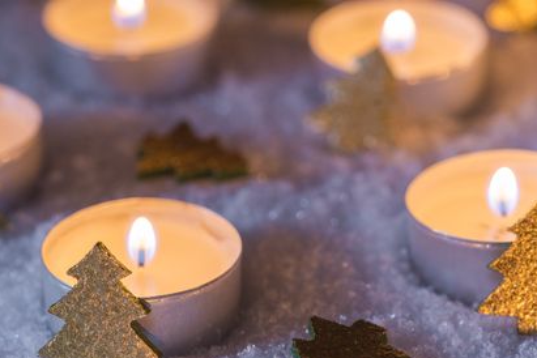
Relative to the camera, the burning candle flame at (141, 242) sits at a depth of 0.36 meters.
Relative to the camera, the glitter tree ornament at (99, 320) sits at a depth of 0.34 meters.
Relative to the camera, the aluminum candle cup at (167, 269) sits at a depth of 0.36 meters.
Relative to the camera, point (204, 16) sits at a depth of 0.44 meters.
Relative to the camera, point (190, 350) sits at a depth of 0.35 meters.
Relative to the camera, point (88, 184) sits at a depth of 0.40 meters.
